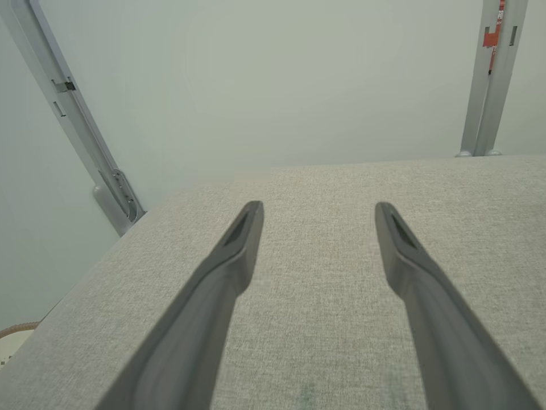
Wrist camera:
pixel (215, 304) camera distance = 72 millimetres
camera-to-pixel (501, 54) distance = 485 millimetres
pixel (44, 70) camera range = 681 millimetres
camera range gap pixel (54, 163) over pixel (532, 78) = 191 millimetres
